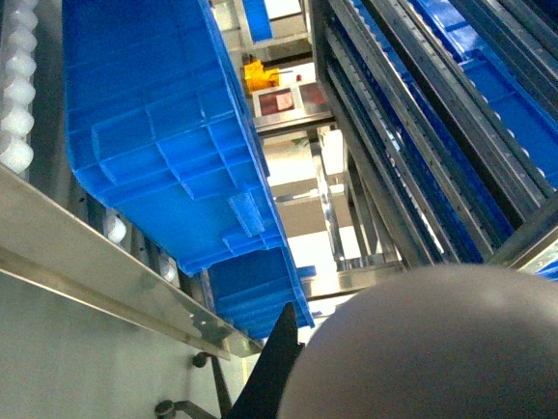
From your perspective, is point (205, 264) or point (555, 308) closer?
point (555, 308)

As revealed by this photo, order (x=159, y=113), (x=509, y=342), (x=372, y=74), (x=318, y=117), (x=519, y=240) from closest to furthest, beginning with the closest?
(x=509, y=342), (x=159, y=113), (x=519, y=240), (x=372, y=74), (x=318, y=117)

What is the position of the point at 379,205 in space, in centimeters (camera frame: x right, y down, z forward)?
(27.3, -1.2, 105.4)

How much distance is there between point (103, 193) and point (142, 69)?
0.131m

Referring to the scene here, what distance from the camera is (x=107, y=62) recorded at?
0.401 metres

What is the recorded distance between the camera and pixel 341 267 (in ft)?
3.731

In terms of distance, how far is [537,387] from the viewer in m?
0.063

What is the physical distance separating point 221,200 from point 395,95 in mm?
627

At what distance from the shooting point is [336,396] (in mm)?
74

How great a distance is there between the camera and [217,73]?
0.370m

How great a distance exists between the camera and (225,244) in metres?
0.514

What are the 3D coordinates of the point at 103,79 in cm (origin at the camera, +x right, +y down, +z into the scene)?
(-17.6, -13.1, 39.0)

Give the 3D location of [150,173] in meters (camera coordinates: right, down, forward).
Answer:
(-0.123, -0.035, 0.368)

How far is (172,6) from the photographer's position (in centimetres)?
43.1

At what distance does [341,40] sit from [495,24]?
2.315ft

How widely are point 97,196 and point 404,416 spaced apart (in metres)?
0.369

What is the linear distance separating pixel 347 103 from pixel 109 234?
1.017 m

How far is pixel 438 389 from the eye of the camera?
6.7 centimetres

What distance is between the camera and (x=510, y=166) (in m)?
0.574

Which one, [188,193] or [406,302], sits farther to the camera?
[188,193]

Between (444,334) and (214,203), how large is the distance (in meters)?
0.386

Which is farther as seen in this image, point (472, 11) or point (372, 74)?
point (372, 74)

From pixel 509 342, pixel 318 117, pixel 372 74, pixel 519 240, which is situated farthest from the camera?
pixel 318 117
